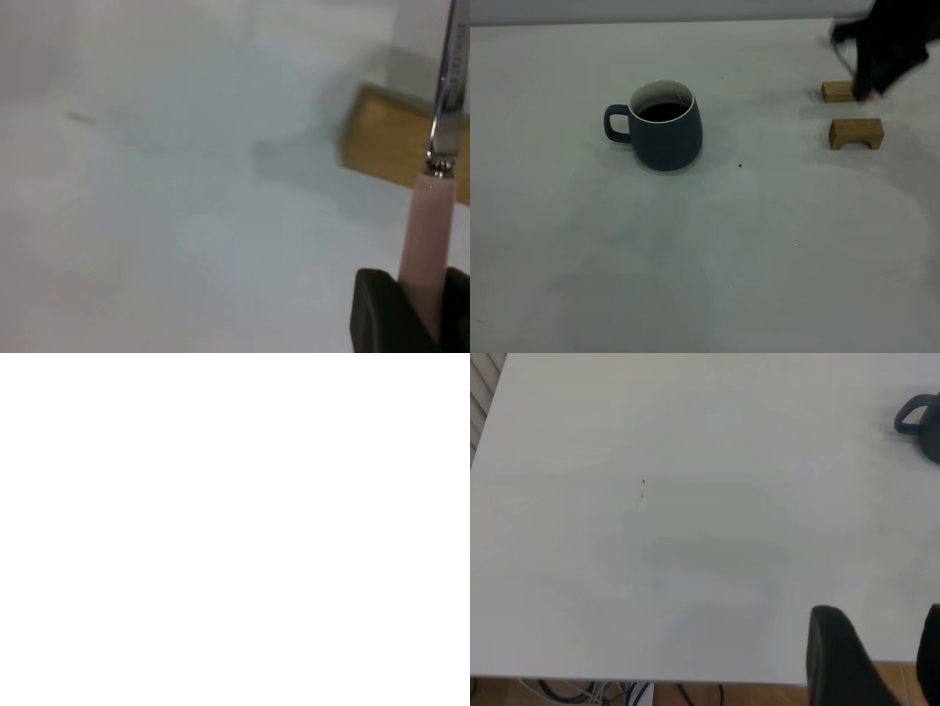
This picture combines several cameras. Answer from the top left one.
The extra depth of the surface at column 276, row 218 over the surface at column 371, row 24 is 4.7 cm.
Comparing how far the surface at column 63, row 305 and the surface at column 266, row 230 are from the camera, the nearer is the surface at column 266, row 230.
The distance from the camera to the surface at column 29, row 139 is 24.7 cm.
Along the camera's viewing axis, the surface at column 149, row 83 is 22.2 cm out.
